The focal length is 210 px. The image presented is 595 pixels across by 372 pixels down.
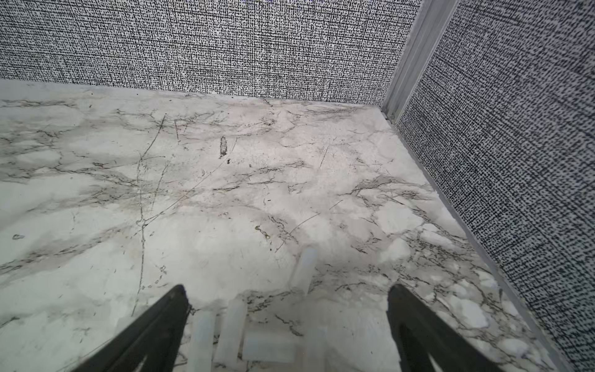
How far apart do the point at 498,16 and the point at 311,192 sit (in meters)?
0.33

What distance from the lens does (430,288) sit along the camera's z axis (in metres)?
0.19

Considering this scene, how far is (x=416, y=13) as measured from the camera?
0.37m

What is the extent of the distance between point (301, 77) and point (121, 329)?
427 millimetres

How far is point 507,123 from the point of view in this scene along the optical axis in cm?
25.9

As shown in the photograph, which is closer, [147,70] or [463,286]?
[463,286]

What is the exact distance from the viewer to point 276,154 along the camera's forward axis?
292 mm

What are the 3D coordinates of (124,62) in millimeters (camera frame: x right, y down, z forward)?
(-306, -204, 384)

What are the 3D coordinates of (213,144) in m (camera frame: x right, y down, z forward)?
(-0.108, -0.048, 0.293)

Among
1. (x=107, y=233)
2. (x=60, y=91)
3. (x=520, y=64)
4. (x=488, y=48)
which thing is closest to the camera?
(x=107, y=233)

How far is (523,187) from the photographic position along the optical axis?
0.24 metres

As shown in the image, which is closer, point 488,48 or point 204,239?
point 204,239

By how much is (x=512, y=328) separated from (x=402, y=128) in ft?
1.17

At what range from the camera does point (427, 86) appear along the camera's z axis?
0.38 metres

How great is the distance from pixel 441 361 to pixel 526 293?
291 millimetres

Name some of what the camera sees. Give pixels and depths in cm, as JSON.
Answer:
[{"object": "pen caps", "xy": [230, 329], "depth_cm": 15.5}]

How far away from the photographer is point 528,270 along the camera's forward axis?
9.38 inches

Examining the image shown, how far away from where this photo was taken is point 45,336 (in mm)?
142
